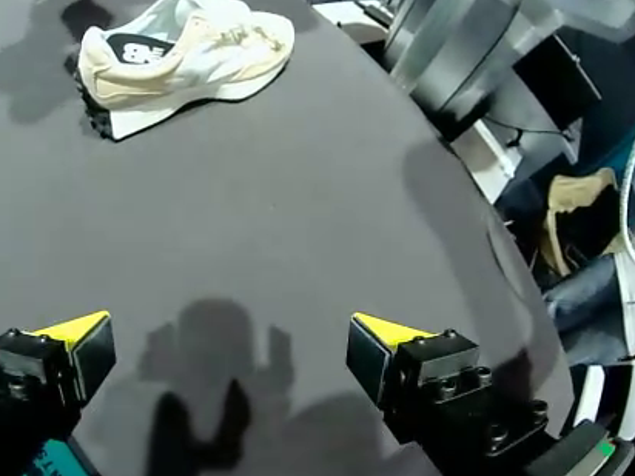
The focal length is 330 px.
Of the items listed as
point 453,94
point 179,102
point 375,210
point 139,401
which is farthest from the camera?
point 453,94

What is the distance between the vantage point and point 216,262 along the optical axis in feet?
0.967

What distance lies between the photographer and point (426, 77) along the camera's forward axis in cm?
73.1

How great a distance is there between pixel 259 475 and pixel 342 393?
113 millimetres

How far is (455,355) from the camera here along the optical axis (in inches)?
3.04

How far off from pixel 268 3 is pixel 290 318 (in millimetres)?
517

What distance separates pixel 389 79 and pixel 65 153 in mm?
485

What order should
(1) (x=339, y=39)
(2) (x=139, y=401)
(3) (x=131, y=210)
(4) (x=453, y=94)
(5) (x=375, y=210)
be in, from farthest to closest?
(4) (x=453, y=94) > (1) (x=339, y=39) > (5) (x=375, y=210) > (3) (x=131, y=210) > (2) (x=139, y=401)

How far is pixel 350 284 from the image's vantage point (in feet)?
1.111

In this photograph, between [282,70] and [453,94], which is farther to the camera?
[453,94]

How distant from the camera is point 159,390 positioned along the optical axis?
23.8cm

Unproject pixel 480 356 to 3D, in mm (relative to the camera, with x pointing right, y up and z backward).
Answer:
(221, -158, -375)

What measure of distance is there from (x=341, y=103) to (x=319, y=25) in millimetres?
195

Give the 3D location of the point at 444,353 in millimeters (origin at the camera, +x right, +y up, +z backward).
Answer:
(35, -30, -78)

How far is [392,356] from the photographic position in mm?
88

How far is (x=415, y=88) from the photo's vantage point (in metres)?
0.770

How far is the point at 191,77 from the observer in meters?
0.288

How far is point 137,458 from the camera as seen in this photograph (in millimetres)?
208

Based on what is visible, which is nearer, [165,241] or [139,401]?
[139,401]

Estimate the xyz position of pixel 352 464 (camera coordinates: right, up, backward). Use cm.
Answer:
(4.9, -23.2, -27.6)

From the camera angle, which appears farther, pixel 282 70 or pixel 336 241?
pixel 282 70

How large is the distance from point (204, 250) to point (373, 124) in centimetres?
28.8

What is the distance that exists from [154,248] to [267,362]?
0.149 metres
